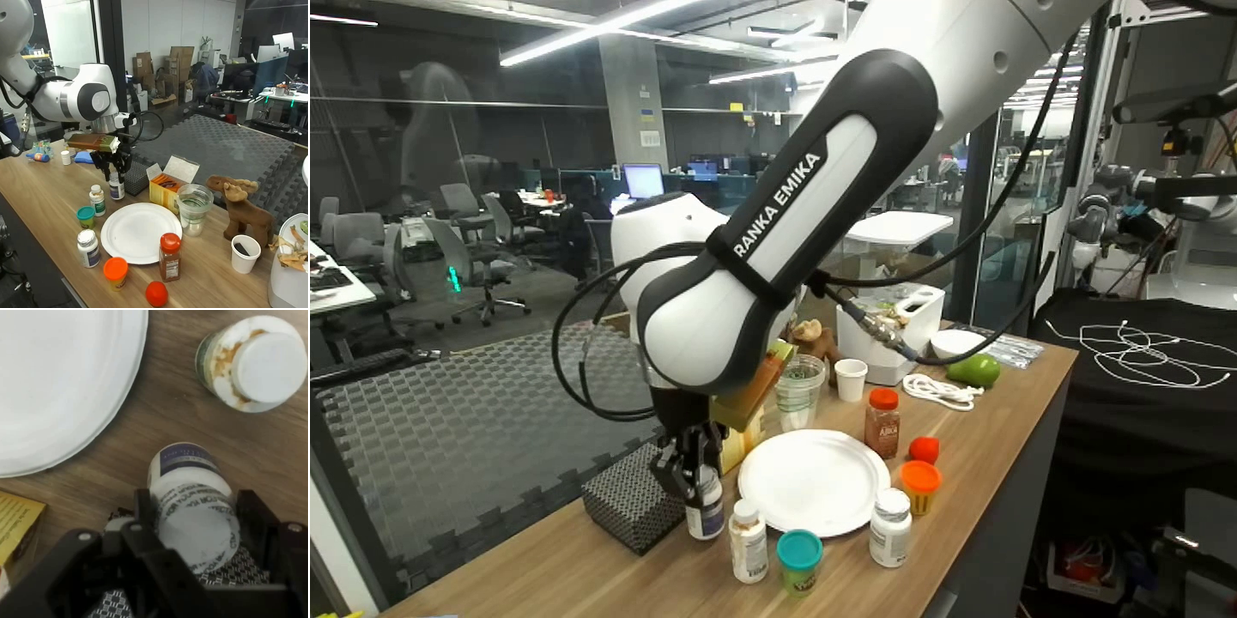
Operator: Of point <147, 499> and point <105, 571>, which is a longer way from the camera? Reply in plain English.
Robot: Between point <105, 571> and point <147, 499>, the one that lies farther from the camera is point <147, 499>.
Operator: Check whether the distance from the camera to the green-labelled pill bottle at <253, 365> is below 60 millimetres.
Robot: no
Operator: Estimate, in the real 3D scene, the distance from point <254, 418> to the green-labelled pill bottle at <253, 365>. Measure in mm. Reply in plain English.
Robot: The estimated distance from the green-labelled pill bottle at <253, 365> to point <254, 418> is 107 millimetres.
